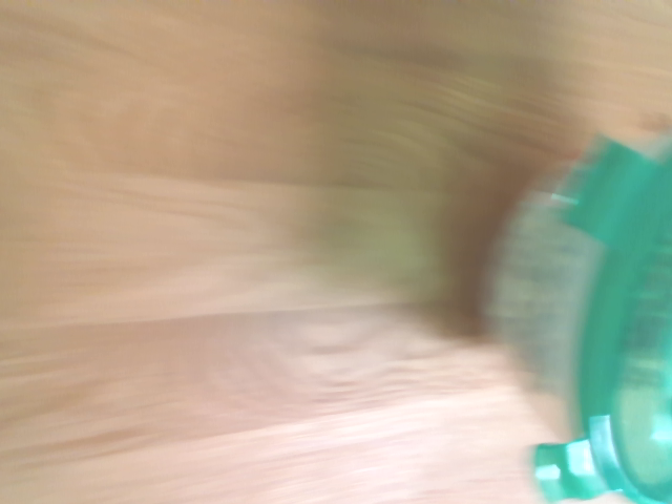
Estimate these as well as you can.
Q1. What's the depth of the surface at <320, 481> in this frame? In millimetres, please. Digits only.
A1. 302

Q2. What's the depth of the surface at <515, 46> in this frame? In millimetres, please. Digits only.
A2. 313

Q3. What's the depth of the surface at <424, 219> in this frame? In millimetres, please. Digits only.
A3. 305

Q4. What's the depth of the surface at <305, 254> in this frame? In millimetres, please. Digits only.
A4. 272

Q5. What's the depth of the surface at <303, 303> in this frame? In millimetres, please. Digits only.
A5. 277

Q6. What's the depth of the surface at <592, 43> in this frame? In millimetres, please. Digits only.
A6. 345

